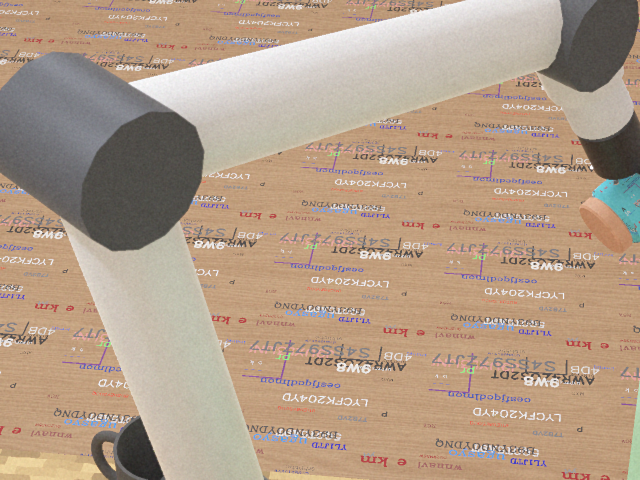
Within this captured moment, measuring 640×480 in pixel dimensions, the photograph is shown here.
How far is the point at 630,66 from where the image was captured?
3.61m

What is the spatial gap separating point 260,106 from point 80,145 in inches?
5.92

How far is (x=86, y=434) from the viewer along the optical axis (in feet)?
8.73

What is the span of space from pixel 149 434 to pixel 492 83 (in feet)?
1.25

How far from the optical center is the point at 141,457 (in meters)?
1.33

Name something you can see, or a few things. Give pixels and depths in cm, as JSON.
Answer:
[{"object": "jar", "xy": [614, 213], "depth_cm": 138.4}]

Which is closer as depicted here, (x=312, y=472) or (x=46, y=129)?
(x=46, y=129)

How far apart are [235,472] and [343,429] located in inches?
61.27

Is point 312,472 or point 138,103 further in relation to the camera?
point 312,472

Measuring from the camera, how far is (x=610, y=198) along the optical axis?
1387 mm

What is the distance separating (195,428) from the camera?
105.6 cm

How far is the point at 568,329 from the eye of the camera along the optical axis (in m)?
2.85

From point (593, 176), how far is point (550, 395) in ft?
2.31

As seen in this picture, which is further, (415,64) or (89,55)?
(89,55)

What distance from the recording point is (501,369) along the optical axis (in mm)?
2761

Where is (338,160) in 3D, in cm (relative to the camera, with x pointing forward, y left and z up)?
(332.7, -4.1, 17.5)

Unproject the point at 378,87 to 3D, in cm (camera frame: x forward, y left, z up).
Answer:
(105.7, -4.1, 10.7)

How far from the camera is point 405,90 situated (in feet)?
3.55
